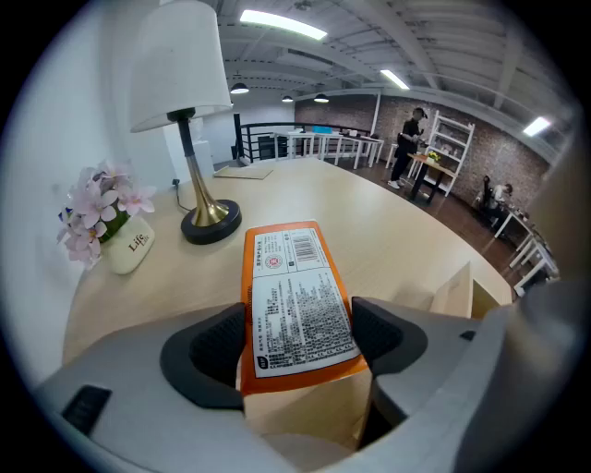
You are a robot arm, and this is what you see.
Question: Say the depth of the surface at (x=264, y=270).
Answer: The estimated depth of the surface at (x=264, y=270) from the camera is 11.2 cm.

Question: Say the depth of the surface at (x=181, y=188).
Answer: The estimated depth of the surface at (x=181, y=188) from the camera is 41.2 cm.

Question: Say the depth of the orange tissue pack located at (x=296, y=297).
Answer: The estimated depth of the orange tissue pack located at (x=296, y=297) from the camera is 10.1 cm.

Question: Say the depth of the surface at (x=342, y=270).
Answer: The estimated depth of the surface at (x=342, y=270) from the camera is 20.1 cm.

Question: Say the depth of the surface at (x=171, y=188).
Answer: The estimated depth of the surface at (x=171, y=188) from the camera is 41.4 cm.

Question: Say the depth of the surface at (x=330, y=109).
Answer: The estimated depth of the surface at (x=330, y=109) from the camera is 392.4 cm.

